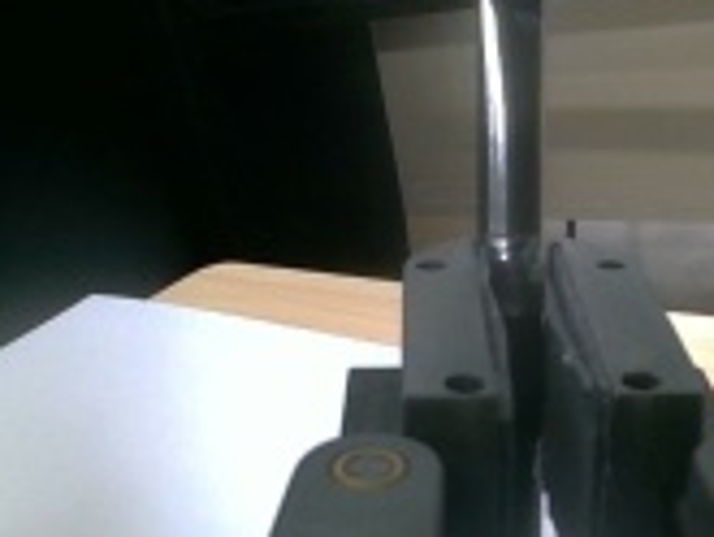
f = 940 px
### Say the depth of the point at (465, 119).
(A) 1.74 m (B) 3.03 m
(A) 1.74 m

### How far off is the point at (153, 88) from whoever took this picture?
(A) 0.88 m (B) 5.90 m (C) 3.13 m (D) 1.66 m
(D) 1.66 m

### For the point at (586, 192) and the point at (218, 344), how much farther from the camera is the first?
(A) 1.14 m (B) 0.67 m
(A) 1.14 m

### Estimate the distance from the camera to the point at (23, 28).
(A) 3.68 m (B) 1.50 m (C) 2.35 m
(B) 1.50 m

